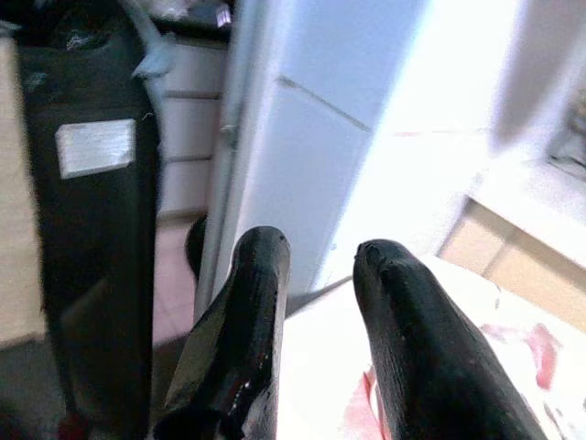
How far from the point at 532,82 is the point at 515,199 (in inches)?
4.54

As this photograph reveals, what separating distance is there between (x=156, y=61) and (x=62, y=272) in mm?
233

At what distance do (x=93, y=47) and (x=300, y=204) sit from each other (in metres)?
0.217

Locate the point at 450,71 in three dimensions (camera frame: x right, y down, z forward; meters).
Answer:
(0.109, -0.099, 0.253)

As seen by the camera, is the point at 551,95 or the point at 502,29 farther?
the point at 551,95

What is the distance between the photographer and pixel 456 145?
327 millimetres

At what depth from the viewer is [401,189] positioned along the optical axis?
0.314m

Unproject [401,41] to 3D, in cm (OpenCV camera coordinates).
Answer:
(6.5, -10.4, 22.1)

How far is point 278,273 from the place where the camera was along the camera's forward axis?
81 mm

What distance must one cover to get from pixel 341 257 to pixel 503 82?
0.667 ft

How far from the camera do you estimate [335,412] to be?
0.246 meters

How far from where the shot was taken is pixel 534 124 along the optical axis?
1.389ft

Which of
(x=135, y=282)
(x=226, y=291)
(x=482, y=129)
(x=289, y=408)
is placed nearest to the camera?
(x=226, y=291)

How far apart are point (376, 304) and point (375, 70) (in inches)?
7.75

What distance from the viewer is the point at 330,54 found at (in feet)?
0.868

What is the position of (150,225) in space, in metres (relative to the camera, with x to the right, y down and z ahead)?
(-0.171, 0.014, 0.440)

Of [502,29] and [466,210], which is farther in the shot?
[466,210]

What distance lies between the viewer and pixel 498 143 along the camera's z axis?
0.389 m

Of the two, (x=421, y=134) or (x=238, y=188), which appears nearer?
(x=421, y=134)

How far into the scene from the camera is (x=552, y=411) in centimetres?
31.9

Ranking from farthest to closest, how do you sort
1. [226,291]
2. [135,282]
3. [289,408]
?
1. [135,282]
2. [289,408]
3. [226,291]

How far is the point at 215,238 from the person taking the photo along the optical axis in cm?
42.7

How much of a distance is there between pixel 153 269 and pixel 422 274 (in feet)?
1.539
